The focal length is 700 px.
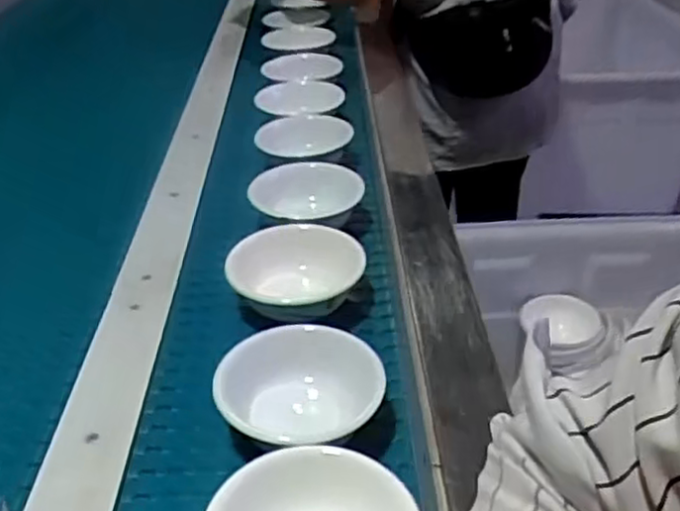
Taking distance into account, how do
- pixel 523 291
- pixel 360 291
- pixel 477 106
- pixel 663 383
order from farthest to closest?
pixel 477 106 → pixel 523 291 → pixel 360 291 → pixel 663 383

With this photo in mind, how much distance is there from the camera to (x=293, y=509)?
1.251 feet

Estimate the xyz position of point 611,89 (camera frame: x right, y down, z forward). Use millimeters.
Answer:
(607, -372, 1632)

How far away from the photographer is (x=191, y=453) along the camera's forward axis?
0.469 metres

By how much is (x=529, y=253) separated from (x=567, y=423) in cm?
76.7

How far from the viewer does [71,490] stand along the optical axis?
0.437 metres

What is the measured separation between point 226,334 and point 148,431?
0.117 metres

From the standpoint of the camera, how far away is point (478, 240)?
1029mm

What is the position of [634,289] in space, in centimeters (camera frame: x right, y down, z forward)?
(43.2, 5.1, 106.4)

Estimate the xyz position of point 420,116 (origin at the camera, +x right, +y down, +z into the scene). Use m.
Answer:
(0.133, -0.232, 1.194)

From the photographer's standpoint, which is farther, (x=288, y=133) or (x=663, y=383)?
(x=288, y=133)

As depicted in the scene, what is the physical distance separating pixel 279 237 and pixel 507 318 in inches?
22.04

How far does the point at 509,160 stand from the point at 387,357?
0.897 metres

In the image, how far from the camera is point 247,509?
380mm

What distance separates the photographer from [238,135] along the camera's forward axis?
821mm

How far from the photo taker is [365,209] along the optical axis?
2.379ft

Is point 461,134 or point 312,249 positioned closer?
point 312,249

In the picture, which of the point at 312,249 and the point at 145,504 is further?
the point at 312,249

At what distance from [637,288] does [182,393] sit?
0.780m

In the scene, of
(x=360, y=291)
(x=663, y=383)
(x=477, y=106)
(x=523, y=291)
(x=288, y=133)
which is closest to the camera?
(x=663, y=383)

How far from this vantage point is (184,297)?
0.606 meters

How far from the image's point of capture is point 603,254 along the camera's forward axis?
1.039 meters

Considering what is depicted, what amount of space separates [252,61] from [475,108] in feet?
1.283
